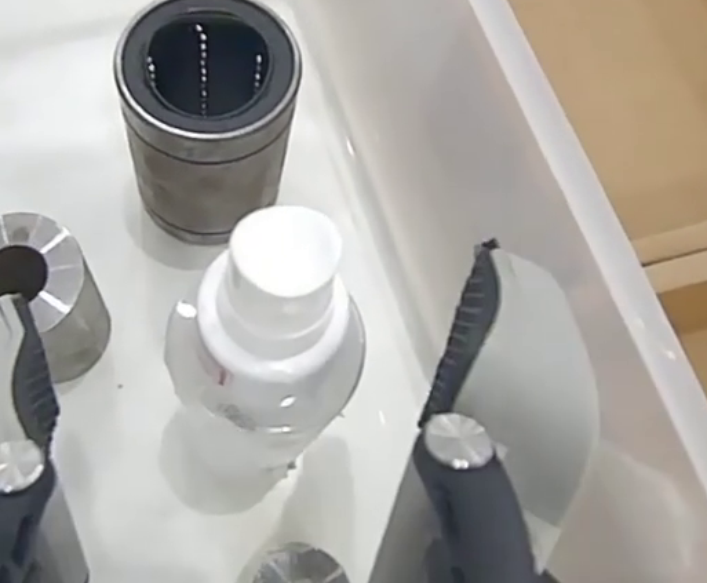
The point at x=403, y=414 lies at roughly 22 centimeters from the camera.
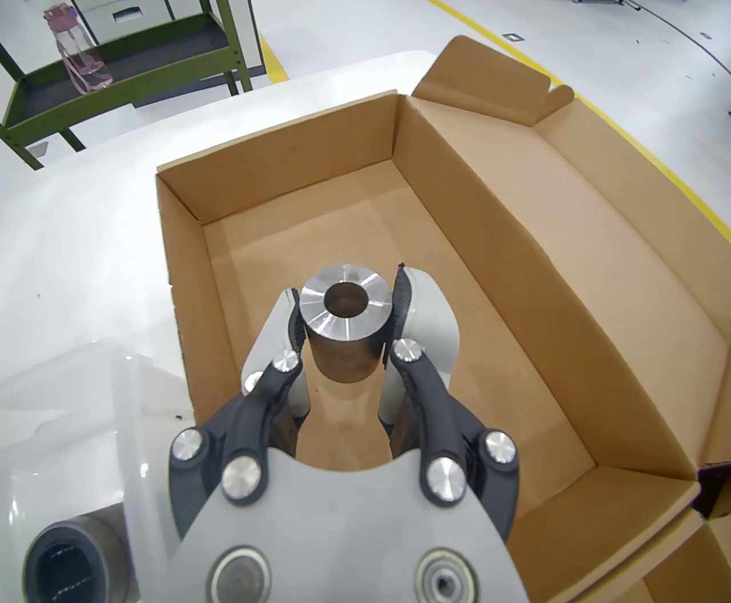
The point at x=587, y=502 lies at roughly 14 centimeters from the camera.
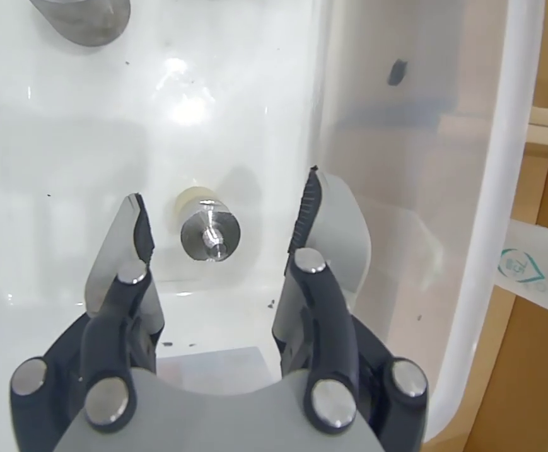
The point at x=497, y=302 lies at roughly 28 centimeters from the camera.
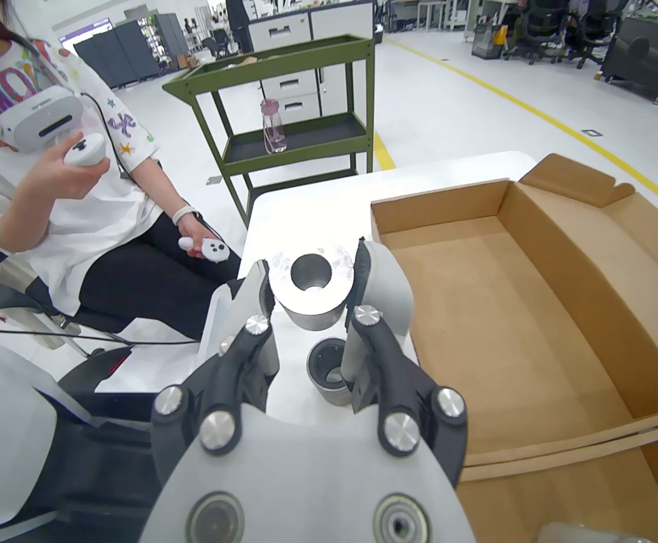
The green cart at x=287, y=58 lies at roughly 77 centimeters from the camera.
